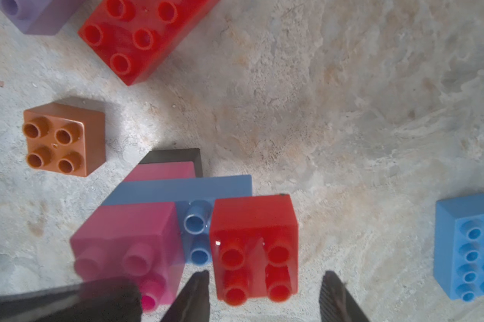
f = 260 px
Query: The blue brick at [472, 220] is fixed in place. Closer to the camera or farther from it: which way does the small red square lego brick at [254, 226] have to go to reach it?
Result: farther
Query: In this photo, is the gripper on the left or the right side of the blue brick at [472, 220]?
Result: left
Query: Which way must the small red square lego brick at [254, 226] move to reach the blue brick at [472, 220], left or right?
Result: right
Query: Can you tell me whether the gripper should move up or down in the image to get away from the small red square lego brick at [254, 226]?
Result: down
